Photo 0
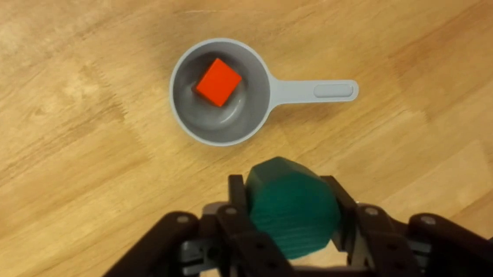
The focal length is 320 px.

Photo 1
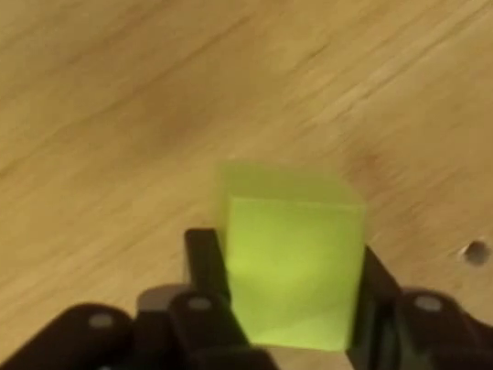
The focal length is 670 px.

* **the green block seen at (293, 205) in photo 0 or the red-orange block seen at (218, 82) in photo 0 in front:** the green block
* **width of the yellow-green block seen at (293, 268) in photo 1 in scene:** 3cm
